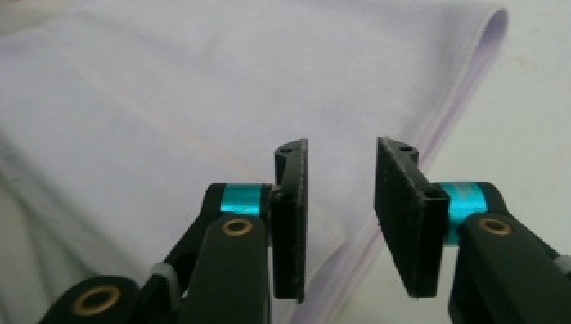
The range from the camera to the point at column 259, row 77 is 24.6 cm.
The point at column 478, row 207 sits 7.6 cm from the camera.
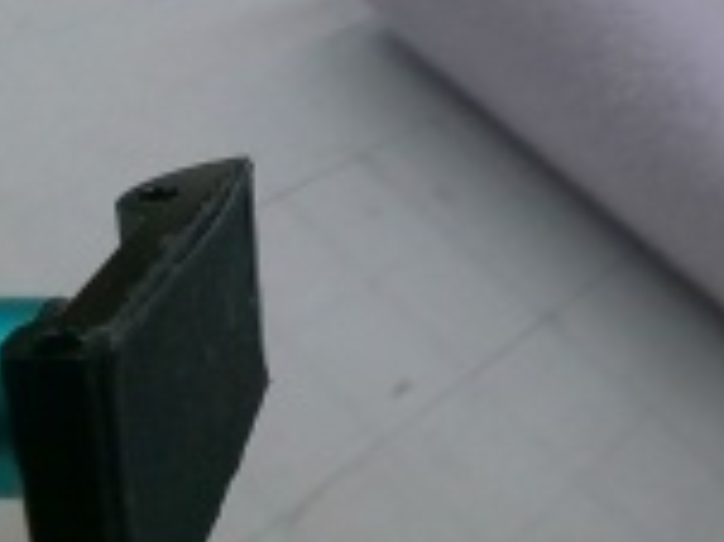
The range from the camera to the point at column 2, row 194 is 17.9 cm.
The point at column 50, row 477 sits 7.3 cm from the camera.
